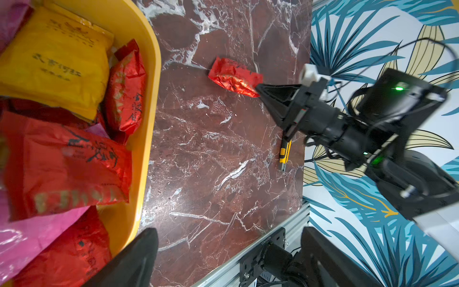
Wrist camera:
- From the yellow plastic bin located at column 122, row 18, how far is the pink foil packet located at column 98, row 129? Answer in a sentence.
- Between the yellow plastic bin located at column 122, row 18 and the pink foil packet located at column 98, row 129, the distance is 105 millimeters.
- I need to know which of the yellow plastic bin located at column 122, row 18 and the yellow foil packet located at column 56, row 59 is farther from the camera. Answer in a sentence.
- When the yellow plastic bin located at column 122, row 18 and the yellow foil packet located at column 56, row 59 are compared by camera distance, the farther is the yellow plastic bin.
